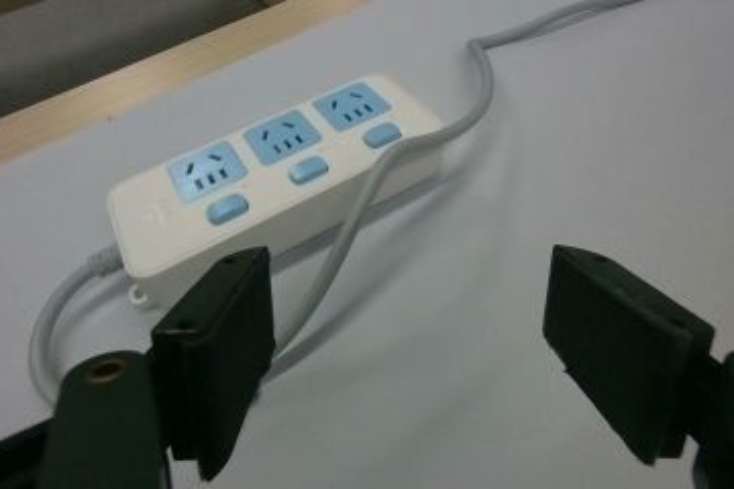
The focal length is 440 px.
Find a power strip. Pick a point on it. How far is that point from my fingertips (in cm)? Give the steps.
Where the fingertips would meet: at (412, 274), depth ≈ 11.4 cm
Power strip: at (261, 188), depth ≈ 20.8 cm
Forward = object depth - fingertip depth = 20.8 - 11.4 = 9.4 cm
Right of the fingertips ≈ -6.3 cm
Down from the fingertips ≈ -3.4 cm
Distance = sqrt(forward^2 + right^2 + down^2) = sqrt(9.4^2 + (-6.3)^2 + (-3.4)^2) = 11.8 cm
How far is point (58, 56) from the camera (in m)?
1.653
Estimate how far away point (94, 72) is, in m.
1.562
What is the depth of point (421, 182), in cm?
24.9
